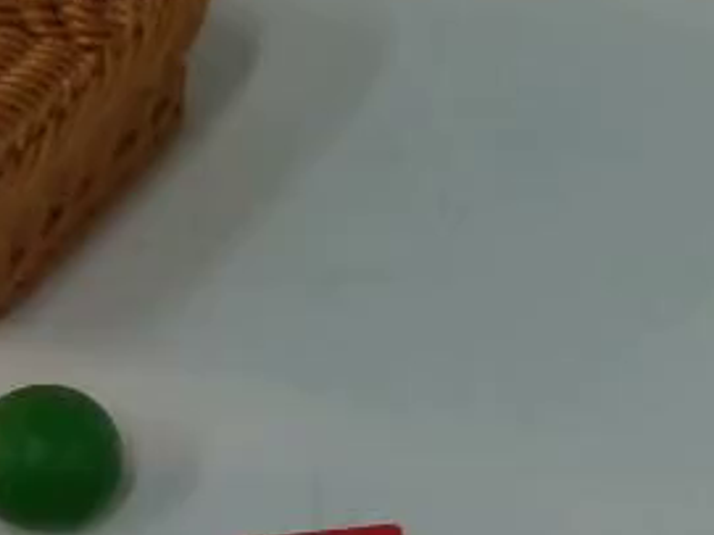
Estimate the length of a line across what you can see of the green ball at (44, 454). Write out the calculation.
Real size: about 4.3 cm
Endpoints: (44, 386), (44, 531)
Size in pixels = 531 - 386 = 145 px
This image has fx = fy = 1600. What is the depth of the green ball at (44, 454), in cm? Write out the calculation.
Distance from the camera = focal length * real size / size in pixels = 1600 * 4.3 / 145 = 47.4 cm
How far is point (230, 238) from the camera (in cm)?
57.7
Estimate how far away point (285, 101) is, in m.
0.625
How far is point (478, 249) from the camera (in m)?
0.568
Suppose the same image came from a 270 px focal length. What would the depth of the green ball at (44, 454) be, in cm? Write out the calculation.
Distance from the camera = focal length * real size / size in pixels = 270 * 4.3 / 145 = 8.0 cm
